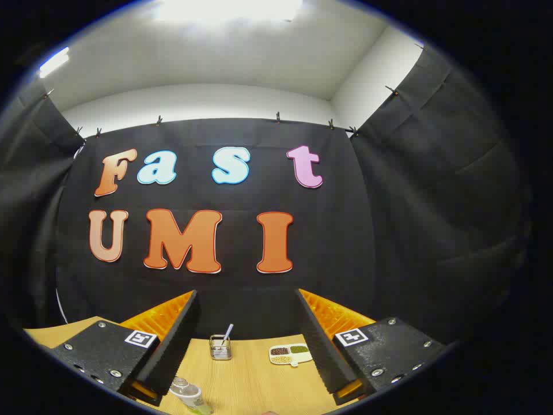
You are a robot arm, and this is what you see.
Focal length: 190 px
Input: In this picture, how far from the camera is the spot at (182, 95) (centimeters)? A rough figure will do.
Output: The estimated depth of the spot at (182, 95) from the camera is 162 centimeters.
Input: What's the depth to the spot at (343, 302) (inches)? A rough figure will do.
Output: The spot at (343, 302) has a depth from the camera of 29 inches.
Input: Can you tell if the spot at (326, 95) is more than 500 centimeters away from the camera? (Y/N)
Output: N
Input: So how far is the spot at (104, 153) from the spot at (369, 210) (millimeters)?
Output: Taking depth into account, the spot at (104, 153) and the spot at (369, 210) are 1648 millimeters apart.
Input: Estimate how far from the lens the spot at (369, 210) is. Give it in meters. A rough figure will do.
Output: From where the picture was taken, the spot at (369, 210) is about 0.94 meters away.
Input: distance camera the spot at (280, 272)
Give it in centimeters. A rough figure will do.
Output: The spot at (280, 272) has a depth from the camera of 73 centimeters.
